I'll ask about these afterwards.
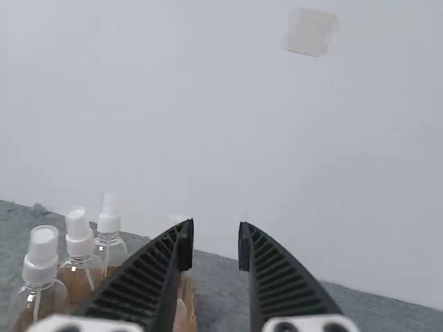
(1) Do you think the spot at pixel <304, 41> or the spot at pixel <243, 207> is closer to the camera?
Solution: Closer: the spot at pixel <304, 41>
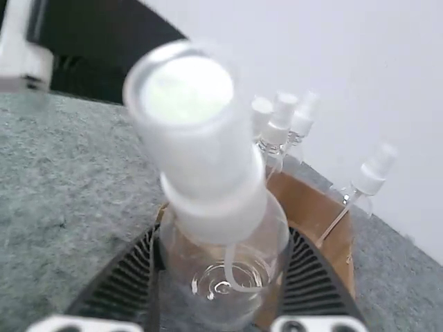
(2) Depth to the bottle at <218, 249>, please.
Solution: I'd say 0.104 metres.
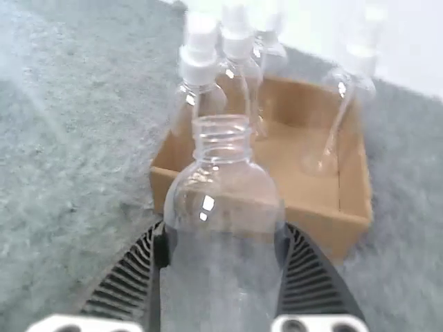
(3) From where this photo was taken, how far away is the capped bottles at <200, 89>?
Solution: 0.202 metres or so.
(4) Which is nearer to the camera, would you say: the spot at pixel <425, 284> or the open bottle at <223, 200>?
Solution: The nearer one is the open bottle at <223, 200>.
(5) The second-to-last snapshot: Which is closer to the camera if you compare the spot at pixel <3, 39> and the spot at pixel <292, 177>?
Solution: the spot at pixel <3, 39>
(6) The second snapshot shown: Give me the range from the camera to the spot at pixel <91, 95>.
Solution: I'd estimate 0.105 metres.
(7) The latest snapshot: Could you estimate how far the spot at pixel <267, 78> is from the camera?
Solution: Estimated at 0.297 metres.
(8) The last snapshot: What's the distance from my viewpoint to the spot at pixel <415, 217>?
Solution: I'd say 0.277 metres.
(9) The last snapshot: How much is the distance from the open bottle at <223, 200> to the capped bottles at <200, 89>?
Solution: ~0.110 metres
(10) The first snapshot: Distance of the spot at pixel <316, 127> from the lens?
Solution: Looks like 0.457 metres.
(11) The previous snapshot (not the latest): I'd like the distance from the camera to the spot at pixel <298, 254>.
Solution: 0.107 metres from the camera.
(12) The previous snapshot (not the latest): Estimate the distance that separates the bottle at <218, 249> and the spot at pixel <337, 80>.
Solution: About 0.409 metres apart.
